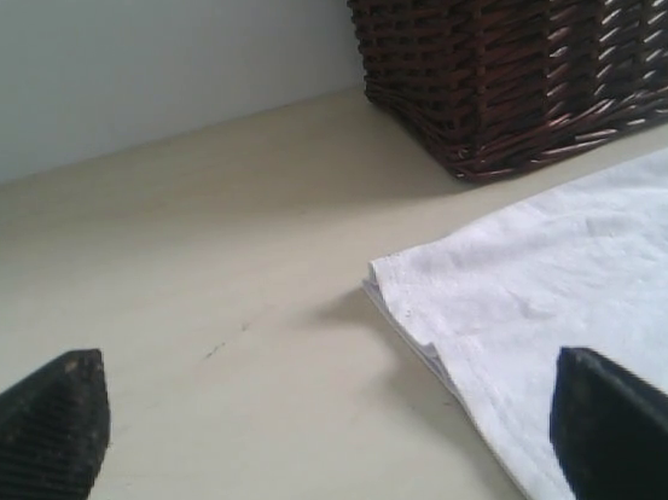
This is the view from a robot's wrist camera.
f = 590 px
Of the pair pixel (0, 234) and pixel (114, 394), the one farther out is pixel (0, 234).
When pixel (271, 178) and pixel (254, 446) are compared by camera distance, the farther is pixel (271, 178).
The distance between the camera and pixel (621, 314) comes out to 34 cm.
